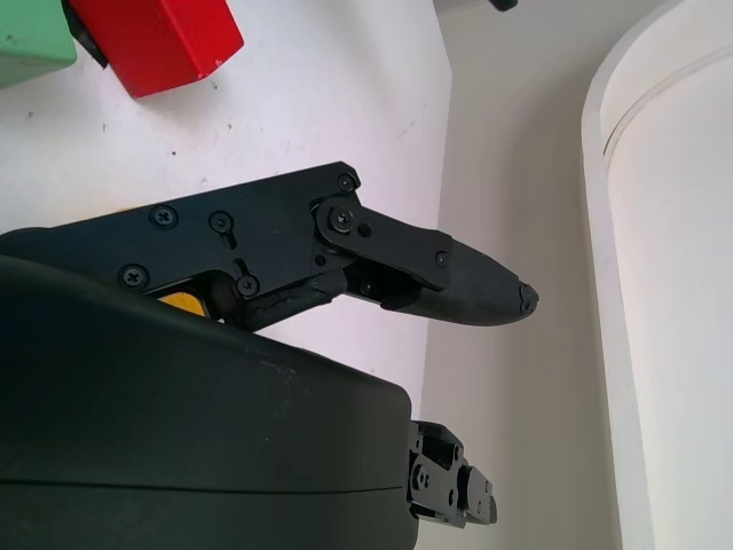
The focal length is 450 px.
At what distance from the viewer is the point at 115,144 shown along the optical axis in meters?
0.22

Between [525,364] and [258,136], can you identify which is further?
[525,364]

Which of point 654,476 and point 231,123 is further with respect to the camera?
point 654,476

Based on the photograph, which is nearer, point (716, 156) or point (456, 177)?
point (716, 156)

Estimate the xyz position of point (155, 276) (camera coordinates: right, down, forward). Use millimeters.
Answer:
(-35, 0, 71)

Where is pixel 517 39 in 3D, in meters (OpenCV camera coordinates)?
(0.343, -0.575, 1.084)

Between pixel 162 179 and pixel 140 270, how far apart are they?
0.643 feet

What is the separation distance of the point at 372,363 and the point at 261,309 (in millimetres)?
443

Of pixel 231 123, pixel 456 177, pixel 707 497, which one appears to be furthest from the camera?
pixel 456 177

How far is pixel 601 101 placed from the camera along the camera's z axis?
31.66 inches

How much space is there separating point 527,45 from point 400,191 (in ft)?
2.36

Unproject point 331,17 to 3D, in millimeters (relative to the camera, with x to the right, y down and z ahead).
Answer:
(-43, -248, 429)

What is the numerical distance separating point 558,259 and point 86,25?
81.7 centimetres

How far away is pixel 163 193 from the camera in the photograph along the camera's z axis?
244 mm

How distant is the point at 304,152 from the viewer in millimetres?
378

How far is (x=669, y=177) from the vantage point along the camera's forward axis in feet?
2.72

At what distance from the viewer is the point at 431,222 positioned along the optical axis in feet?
2.43

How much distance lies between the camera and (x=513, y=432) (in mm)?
758

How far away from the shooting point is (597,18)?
1.00 meters

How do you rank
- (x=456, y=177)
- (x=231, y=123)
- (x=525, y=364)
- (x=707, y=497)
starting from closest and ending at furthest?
(x=231, y=123)
(x=707, y=497)
(x=525, y=364)
(x=456, y=177)

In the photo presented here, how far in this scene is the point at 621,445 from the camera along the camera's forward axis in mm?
558

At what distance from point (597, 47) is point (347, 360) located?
944 mm

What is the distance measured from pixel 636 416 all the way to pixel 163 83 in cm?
62.0
